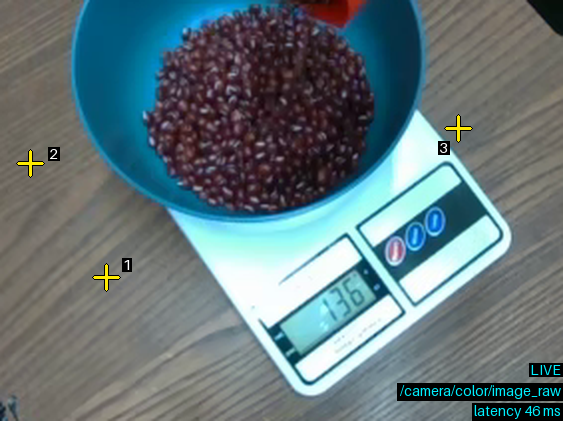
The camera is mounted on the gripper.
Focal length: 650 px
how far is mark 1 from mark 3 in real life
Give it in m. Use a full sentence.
Mark 3 and mark 1 sit about 0.231 m from each other.
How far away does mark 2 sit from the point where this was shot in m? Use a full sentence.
The camera depth at mark 2 is 0.408 m.
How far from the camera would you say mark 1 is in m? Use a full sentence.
Looking through the camera, mark 1 is about 0.386 m away.
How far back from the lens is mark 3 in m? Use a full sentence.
In this image, the depth of mark 3 is roughly 0.396 m.
